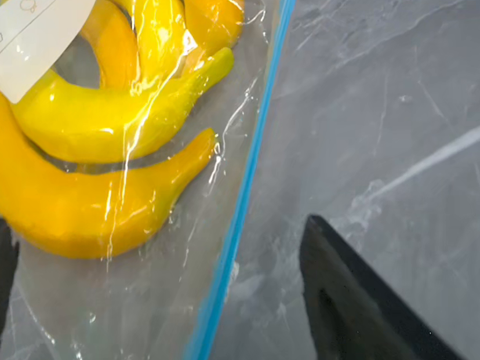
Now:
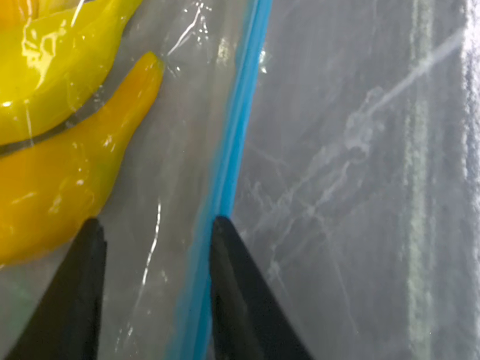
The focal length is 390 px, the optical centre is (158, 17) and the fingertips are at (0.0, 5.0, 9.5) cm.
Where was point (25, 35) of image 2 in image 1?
[133, 87]
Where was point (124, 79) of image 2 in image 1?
[188, 144]
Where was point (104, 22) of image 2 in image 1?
[182, 93]
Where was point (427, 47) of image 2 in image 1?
[419, 155]
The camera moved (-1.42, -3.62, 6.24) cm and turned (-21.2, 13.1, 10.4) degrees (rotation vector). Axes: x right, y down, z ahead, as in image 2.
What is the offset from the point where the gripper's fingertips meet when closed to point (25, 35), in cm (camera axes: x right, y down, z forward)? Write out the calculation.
Same point in image 1: (133, 87)
Lens distortion: small
With the camera's turn undone = (133, 87) rotated by (21.2, -13.1, -10.4) degrees = (40, -47)
Parallax in y = -47 - 35 = -82 px
Pixels from centre = -47 - 17 = -64 px
Depth = (focal length * move down - pixels from centre * move ahead) / parallax = (390 * (-3.62) - (-64) * 6.24) / (-82) = (-1411.8 - (-399.36)) / (-82) = -1012.44 / (-82) = 12.3 cm
Right of the camera = (x - centre x) * depth / focal length = (25 - 158) * 12.3 / 390 = -4.2 cm
Down from the camera = (y - centre y) * depth / focal length = (35 - 17) * 12.3 / 390 = 0.6 cm
Offset = (right, down, depth) - fingertips = (-4.2, 0.6, 12.3) - (0.0, 5.0, 9.5) = (-4.2, -4.4, 2.8) cm
Would the fingertips close on that exact spot? no
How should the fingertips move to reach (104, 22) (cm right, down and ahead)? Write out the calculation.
Same point in image 1: (182, 93)
Lens distortion: small, but non-square pixels can throw off triangulation
Depth ~ 12.2 cm
Right of the camera = (x - centre x) * depth / focal length = (104 - 158) * 12.2 / 390 = -1.7 cm
Down from the camera = (y - centre y) * depth / focal length = (22 - 17) * 12.2 / 390 = 0.2 cm
Offset = (right, down, depth) - fingertips = (-1.7, 0.2, 12.2) - (0.0, 5.0, 9.5) = (-1.7, -4.8, 2.7) cm
Would the fingertips close on that exact spot? no
